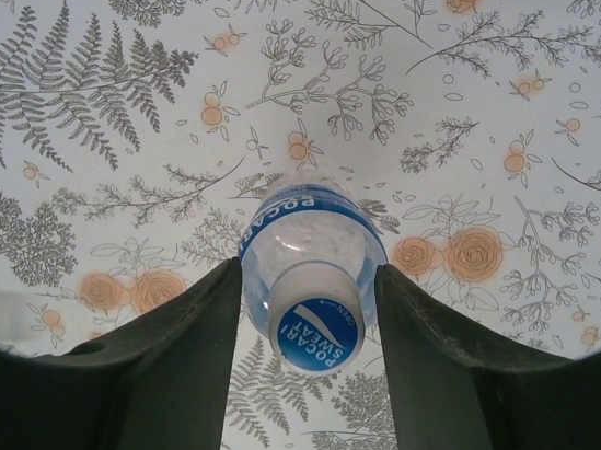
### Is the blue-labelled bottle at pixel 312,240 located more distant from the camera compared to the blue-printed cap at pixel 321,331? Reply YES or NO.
YES.

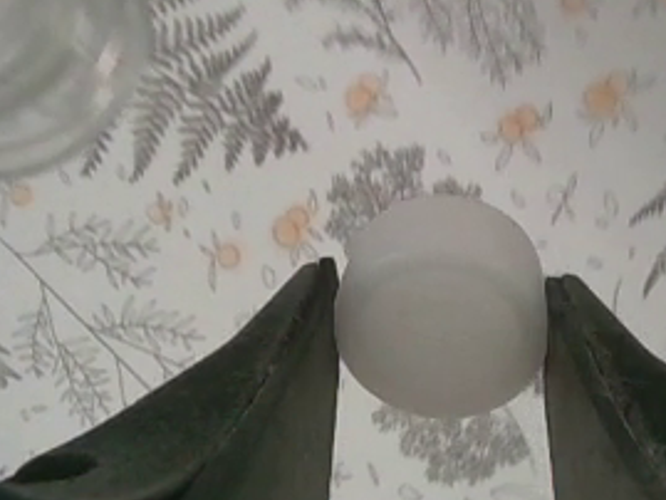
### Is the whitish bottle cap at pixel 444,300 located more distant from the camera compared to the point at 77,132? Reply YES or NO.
YES.

